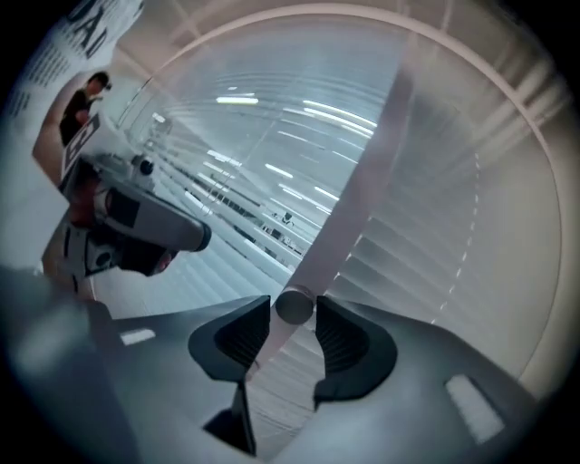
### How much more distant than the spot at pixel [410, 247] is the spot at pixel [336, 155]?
Approximately 3.5 cm

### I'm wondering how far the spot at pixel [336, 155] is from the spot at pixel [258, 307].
Approximately 19.3 cm

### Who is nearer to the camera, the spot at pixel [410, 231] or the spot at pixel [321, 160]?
The spot at pixel [410, 231]

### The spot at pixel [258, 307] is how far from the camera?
Approximately 7.7 cm

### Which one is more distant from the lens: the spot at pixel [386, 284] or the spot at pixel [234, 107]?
The spot at pixel [234, 107]

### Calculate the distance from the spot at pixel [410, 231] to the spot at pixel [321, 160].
Approximately 14.6 cm

